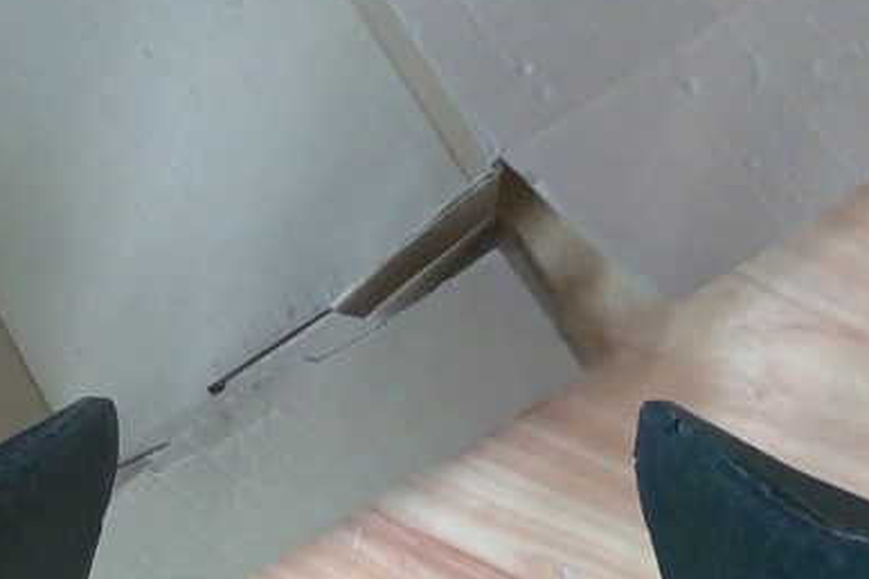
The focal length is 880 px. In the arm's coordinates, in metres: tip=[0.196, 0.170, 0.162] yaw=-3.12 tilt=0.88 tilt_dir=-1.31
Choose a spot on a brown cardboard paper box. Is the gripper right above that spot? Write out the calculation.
Brown cardboard paper box: pixel (210, 41)
Going straight down, the gripper lands at: (465, 362)
Gap right in the image ~ -0.099 m
Gap up in the image ~ 0.111 m
Image right, in the arm's axes = (cos(yaw), sin(yaw)) = (cos(-3.12), sin(-3.12)) = (-1.000, -0.022)
Image up, in the arm's axes = (-sin(yaw), cos(yaw)) = (0.022, -1.000)
Move = gap right * image right + gap up * image up = -0.099 * (-1.000, -0.022) + 0.111 * (0.022, -1.000) = (0.101, -0.109) m
Target = tip + move = (0.196, 0.170) + (0.101, -0.109) = (0.297, 0.061) m
Length of the move = sqrt(0.101**2 + (-0.109)**2) = 0.149 m
Lined up (within 0.02 m)? 0.149 >= 0.02, so no
